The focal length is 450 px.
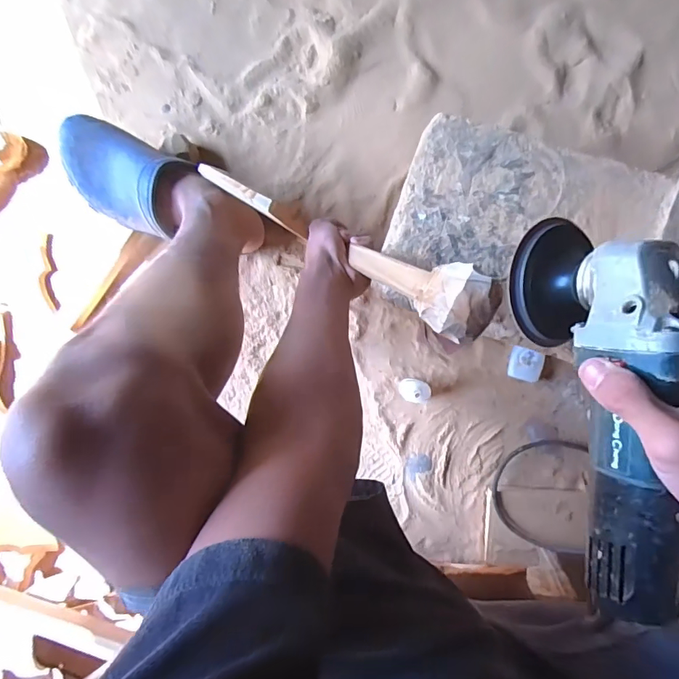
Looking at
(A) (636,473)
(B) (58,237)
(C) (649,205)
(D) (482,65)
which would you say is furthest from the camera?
(B) (58,237)

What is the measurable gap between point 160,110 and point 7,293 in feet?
1.157

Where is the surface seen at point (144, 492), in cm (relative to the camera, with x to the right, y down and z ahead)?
(-10.0, 8.0, 23.4)

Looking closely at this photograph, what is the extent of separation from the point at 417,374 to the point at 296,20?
524mm

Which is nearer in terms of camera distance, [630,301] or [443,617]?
[630,301]

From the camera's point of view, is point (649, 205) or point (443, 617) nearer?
point (443, 617)

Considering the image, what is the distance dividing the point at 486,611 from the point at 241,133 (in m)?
0.674

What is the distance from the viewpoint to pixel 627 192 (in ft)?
1.535

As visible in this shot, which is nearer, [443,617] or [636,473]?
[636,473]

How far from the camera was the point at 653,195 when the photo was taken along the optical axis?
46.4 centimetres

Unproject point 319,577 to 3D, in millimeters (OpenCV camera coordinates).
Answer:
(-10, 122, 224)

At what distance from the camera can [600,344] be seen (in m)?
0.276

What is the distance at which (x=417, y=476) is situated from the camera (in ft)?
2.142

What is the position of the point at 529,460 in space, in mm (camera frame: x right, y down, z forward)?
(277, 176, 630)

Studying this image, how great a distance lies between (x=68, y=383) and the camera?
23.7cm

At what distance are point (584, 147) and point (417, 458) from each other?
1.609ft

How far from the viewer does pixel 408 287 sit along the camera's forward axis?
0.394 metres

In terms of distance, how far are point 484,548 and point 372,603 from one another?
34.9cm

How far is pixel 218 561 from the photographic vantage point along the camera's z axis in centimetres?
21.3

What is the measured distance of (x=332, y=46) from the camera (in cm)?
64.7

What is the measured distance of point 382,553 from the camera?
1.248 feet

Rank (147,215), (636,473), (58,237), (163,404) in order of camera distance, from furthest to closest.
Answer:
(58,237), (147,215), (636,473), (163,404)

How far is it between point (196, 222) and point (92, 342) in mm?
267
